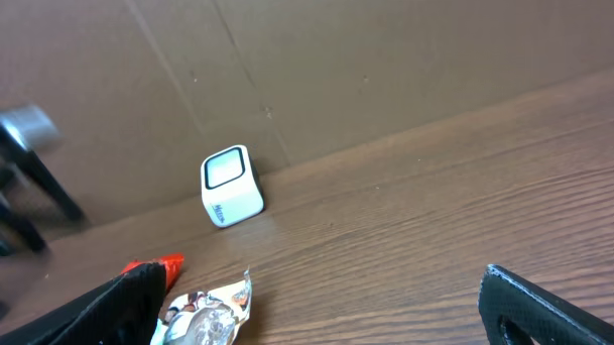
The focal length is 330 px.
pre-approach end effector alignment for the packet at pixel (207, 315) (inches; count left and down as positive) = (+5, +8)
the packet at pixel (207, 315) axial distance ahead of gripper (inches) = 6
